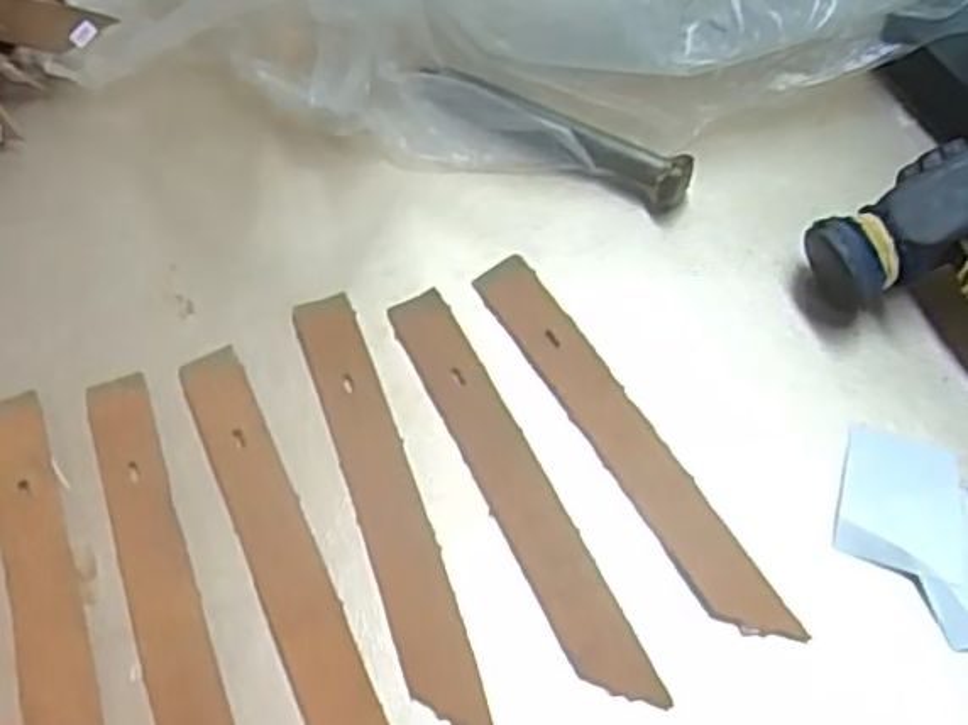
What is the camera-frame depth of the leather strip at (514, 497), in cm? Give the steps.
Edge pixels: (408, 302), (632, 701)
Actual span across the line of sight ≈ 11.8 cm
Apparent span = sqrt((632 - 408)^2 + (701 - 302)^2) = 458 px
Focal length ≈ 980 px
Distance = focal length * actual span / apparent span = 980 * 11.8 / 458 = 25.2 cm
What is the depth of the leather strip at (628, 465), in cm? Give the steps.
Edge pixels: (493, 267), (767, 635)
Actual span across the line of sight ≈ 12.0 cm
Apparent span = sqrt((767 - 493)^2 + (635 - 267)^2) = 459 px
Distance = focal length * actual span / apparent span = 980 * 12.0 / 459 = 25.6 cm
